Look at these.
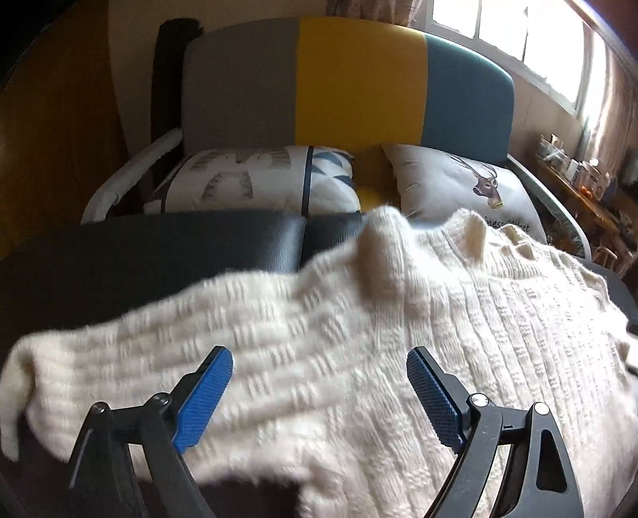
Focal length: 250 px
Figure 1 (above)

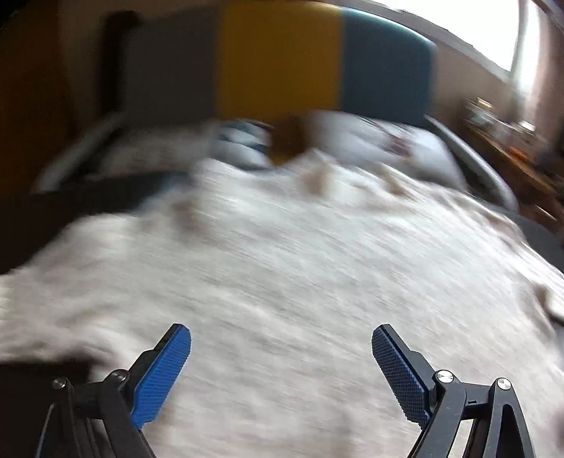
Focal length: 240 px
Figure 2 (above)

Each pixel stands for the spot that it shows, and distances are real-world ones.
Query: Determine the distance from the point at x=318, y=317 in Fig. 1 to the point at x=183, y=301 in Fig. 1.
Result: About 9.2 cm.
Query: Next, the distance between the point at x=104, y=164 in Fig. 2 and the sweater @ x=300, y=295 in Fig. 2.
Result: About 63.2 cm.
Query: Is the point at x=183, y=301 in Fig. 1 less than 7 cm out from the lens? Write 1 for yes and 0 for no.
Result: 0
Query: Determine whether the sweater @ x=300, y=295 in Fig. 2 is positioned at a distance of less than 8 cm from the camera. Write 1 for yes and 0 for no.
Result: 0
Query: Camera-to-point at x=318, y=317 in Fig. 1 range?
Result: About 15.2 cm.
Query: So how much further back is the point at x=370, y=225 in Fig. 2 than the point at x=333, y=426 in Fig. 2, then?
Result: About 11.5 cm.
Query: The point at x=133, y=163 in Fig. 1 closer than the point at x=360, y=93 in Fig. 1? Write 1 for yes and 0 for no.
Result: 1
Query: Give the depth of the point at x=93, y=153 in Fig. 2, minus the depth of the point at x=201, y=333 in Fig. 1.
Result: 37.7 cm.
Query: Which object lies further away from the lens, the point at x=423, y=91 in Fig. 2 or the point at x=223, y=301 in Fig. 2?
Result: The point at x=423, y=91 in Fig. 2.
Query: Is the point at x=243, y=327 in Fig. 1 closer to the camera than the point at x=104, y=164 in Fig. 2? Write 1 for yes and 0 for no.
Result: 1
